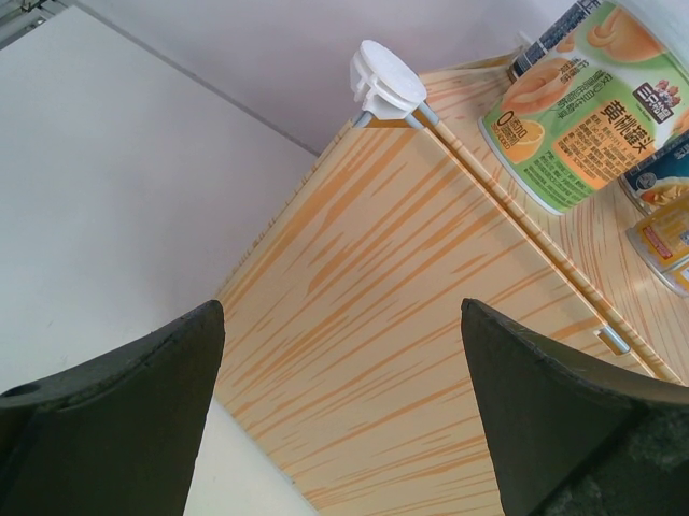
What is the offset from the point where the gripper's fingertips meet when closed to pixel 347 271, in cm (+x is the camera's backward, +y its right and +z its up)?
(-8.8, 0.2, 1.1)

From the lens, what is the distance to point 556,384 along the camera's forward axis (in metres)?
0.082

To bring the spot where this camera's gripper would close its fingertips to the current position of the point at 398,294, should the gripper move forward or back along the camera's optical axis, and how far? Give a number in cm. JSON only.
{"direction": "forward", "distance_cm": 7.7}

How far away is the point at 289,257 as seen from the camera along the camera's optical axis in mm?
254

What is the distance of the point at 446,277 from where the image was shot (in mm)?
208

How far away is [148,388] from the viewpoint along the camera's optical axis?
9.2 centimetres

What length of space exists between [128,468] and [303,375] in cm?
21.7

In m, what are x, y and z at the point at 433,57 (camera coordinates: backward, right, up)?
(-0.575, 0.118, 0.278)

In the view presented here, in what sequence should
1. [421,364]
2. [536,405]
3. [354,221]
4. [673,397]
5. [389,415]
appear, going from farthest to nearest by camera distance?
[389,415] > [421,364] > [354,221] > [536,405] > [673,397]

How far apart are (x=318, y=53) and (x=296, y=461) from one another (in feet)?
1.688

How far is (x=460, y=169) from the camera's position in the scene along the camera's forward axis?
0.593ft

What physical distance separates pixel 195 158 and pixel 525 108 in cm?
42.1

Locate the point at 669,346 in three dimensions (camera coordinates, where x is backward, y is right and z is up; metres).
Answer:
(-0.207, 0.160, -0.044)

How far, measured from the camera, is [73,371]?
0.087m

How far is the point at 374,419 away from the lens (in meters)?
0.280

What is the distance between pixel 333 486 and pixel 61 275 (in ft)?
0.956

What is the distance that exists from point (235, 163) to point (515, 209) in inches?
17.72

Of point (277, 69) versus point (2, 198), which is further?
point (277, 69)

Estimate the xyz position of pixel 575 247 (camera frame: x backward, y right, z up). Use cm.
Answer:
(-21.0, 11.5, 0.6)

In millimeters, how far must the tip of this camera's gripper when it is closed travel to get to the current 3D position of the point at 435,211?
76

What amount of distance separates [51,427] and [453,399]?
21.4 cm

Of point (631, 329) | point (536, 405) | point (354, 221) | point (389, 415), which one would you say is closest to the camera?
point (536, 405)

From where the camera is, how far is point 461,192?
18.6cm

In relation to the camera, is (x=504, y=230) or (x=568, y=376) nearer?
(x=568, y=376)

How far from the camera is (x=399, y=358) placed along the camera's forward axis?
0.807ft

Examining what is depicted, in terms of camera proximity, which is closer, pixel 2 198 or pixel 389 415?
pixel 389 415

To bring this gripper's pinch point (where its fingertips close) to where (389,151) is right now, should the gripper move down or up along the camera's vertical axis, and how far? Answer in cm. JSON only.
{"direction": "up", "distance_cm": 6.8}
